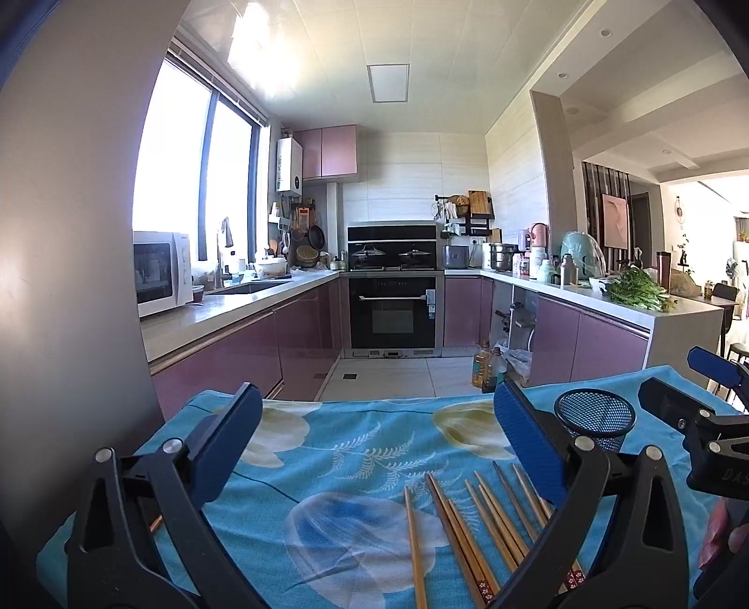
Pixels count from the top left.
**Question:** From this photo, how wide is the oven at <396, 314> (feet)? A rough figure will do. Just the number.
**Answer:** 3

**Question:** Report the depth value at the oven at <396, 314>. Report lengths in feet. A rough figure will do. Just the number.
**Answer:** 8

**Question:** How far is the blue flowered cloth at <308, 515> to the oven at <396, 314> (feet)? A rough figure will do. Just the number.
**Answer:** 8

